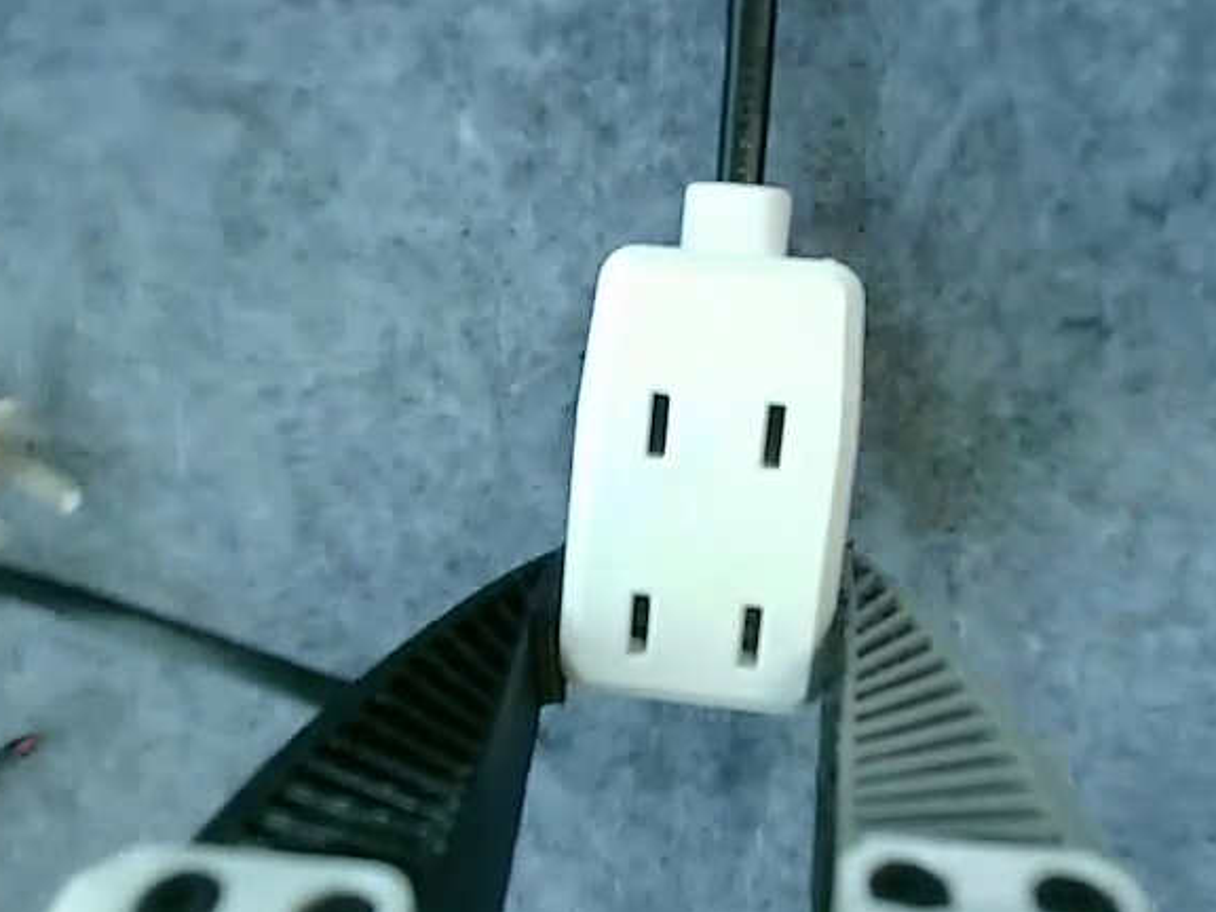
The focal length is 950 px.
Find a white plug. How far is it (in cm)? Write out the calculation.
Pixel: (716, 442)
Endpoints: (683, 702), (746, 187)
Size in the image = √((746 − 683)² + (702 − 187)²) = 519 px
Real size ≈ 6.0 cm
Depth = focal length × real size / size in the image = 950 × 6.0 / 519 = 11.0 cm
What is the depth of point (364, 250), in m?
0.14
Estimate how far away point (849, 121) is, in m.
0.12
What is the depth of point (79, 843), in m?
0.20
